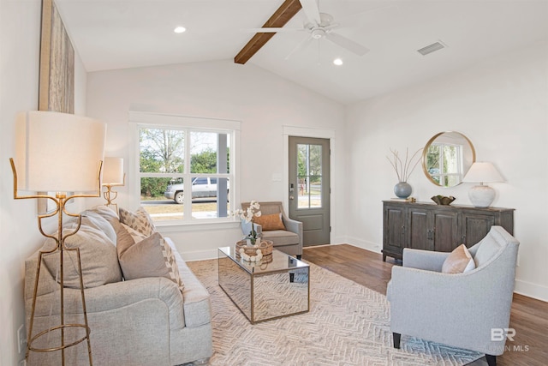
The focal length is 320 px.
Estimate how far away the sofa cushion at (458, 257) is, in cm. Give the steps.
Opposite edges: (442, 265), (475, 265)
Actual span ~ 24.2 cm
Span in the image = 475 - 442 = 33 px
Distance = focal length * actual span / span in the image = 320 * 24.2 / 33 = 234.7 cm
